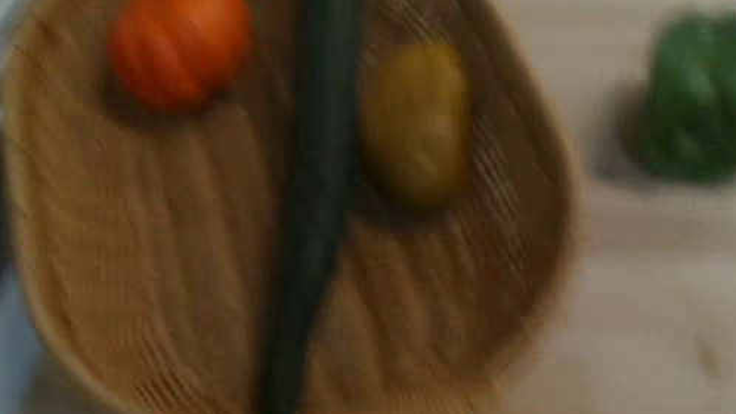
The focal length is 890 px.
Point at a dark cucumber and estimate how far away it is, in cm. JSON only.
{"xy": [321, 198], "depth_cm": 45.3}
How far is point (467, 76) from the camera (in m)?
0.48
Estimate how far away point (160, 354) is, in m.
0.44
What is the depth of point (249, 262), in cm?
47.6
